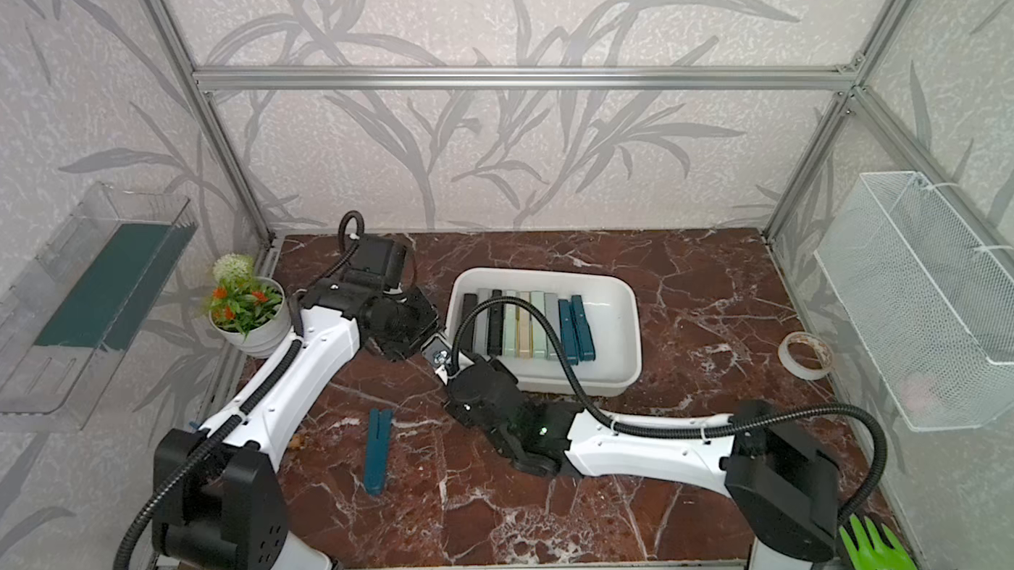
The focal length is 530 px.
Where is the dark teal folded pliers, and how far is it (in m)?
(379, 421), 0.929 m
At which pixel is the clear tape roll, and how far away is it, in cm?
(805, 371), 99.5 cm
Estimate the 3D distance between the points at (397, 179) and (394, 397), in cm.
47.4
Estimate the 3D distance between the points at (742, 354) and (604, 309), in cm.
27.4
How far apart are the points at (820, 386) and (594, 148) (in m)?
0.626
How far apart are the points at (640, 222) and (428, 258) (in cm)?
50.6
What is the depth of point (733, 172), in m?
1.158
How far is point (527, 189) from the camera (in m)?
1.184
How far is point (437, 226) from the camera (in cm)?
125.8
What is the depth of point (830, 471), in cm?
49.6
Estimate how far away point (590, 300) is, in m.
1.088
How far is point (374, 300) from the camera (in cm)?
61.3
